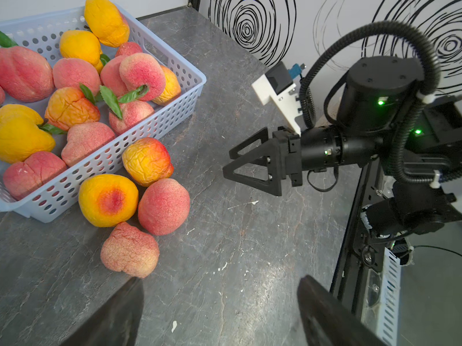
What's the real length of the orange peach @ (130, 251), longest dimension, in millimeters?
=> 65
